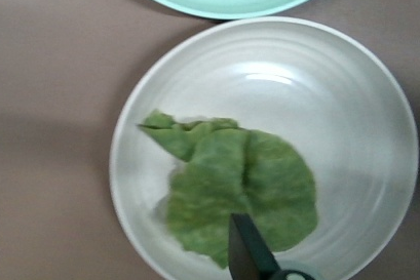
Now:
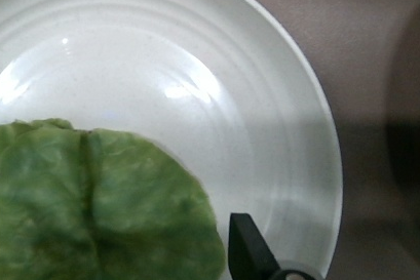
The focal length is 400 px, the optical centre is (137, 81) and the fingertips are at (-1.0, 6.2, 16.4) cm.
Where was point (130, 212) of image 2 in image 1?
[270, 186]
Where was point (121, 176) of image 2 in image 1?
[269, 165]
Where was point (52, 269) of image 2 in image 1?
[219, 213]
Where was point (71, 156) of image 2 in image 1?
[242, 147]
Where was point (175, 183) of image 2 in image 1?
[299, 173]
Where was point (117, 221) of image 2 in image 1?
[261, 190]
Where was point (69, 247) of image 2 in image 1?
[231, 202]
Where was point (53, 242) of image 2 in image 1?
[221, 197]
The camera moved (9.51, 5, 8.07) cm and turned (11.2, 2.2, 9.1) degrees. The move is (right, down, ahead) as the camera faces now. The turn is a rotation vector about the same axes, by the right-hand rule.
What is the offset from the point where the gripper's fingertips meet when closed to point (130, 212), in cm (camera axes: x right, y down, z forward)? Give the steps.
In image 1: (270, 186)
Lens distortion: small
With the camera's turn undone = (270, 186) rotated by (-11.2, -2.2, -9.1) degrees = (284, 250)
Parallax in x = 284 − 130 = 154 px
Pixels from centre = 284 − 137 = 147 px
Depth = (focal length × move right − pixels from centre × move ahead) / parallax = (400 × 9.51 − 147 × 8.07) / 154 = (3804 − 1186.29) / 154 = 2617.71 / 154 = 17.0 cm
Right of the camera = (x − centre x) × depth / focal length = (130 − 137) × 17.0 / 400 = -0.3 cm
Down from the camera = (y − centre y) × depth / focal length = (212 − 81) × 17.0 / 400 = 5.6 cm
Offset = (right, down, depth) − fingertips = (-0.3, 5.6, 17.0) − (-1.0, 6.2, 16.4) = (0.7, -0.6, 0.6) cm
Between the fingers? maybe
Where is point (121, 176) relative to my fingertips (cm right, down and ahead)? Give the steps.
In image 1: (269, 165)
Lens distortion: small
With the camera's turn undone = (269, 165) rotated by (-11.2, -2.2, -9.1) degrees = (278, 227)
Parallax in x = 278 − 121 = 157 px
Pixels from centre = 278 − 137 = 141 px
Depth = (focal length × move right − pixels from centre × move ahead) / parallax = (400 × 9.51 − 141 × 8.07) / 157 = (3804 − 1137.87) / 157 = 2666.13 / 157 = 17.0 cm
Right of the camera = (x − centre x) × depth / focal length = (121 − 137) × 17.0 / 400 = -0.7 cm
Down from the camera = (y − centre y) × depth / focal length = (176 − 81) × 17.0 / 400 = 4.0 cm
Offset = (right, down, depth) − fingertips = (-0.7, 4.0, 17.0) − (-1.0, 6.2, 16.4) = (0.3, -2.2, 0.6) cm
Between the fingers? no
